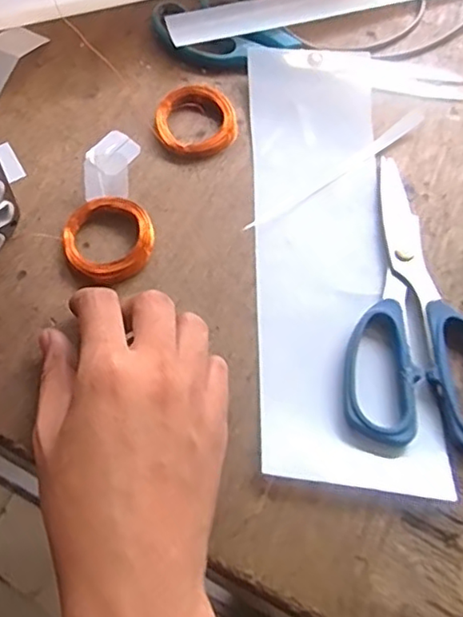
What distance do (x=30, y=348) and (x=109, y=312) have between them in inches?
3.04

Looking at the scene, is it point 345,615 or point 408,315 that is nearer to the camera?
point 345,615

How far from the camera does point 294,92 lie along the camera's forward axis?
421 mm

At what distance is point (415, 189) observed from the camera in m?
0.41

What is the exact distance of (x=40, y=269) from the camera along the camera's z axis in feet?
1.19

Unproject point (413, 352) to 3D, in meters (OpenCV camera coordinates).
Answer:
(0.097, 0.021, 0.351)

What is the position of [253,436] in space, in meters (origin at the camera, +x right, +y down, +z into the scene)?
(0.010, 0.064, 0.335)

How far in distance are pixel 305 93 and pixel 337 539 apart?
0.28 metres

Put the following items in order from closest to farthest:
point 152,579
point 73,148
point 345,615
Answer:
point 152,579 < point 345,615 < point 73,148

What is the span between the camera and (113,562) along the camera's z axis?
0.818 ft

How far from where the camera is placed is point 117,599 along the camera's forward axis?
246mm

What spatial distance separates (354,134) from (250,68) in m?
0.09

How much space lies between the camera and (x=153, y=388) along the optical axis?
0.27 metres

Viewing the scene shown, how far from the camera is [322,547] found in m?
0.32

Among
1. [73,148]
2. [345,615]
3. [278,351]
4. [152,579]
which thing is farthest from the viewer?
[73,148]

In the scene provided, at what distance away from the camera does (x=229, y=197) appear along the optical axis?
15.47 inches

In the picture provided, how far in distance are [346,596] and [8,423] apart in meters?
0.18

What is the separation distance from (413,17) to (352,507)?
1.199 feet

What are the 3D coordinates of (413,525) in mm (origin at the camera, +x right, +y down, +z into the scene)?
(86, 101, 330)

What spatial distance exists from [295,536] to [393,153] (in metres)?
0.24

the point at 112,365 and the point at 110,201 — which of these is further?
the point at 110,201

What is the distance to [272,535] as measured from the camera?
1.052 ft

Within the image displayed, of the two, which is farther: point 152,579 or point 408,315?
point 408,315
